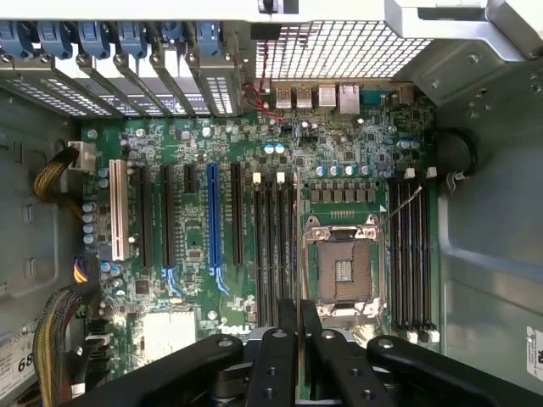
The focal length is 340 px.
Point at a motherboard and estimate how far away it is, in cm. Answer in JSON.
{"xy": [217, 218], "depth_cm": 29.4}
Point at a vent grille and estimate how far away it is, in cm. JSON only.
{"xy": [316, 50], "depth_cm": 21.4}
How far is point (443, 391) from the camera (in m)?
0.083
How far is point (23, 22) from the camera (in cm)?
17.1
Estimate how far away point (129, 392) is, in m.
0.075
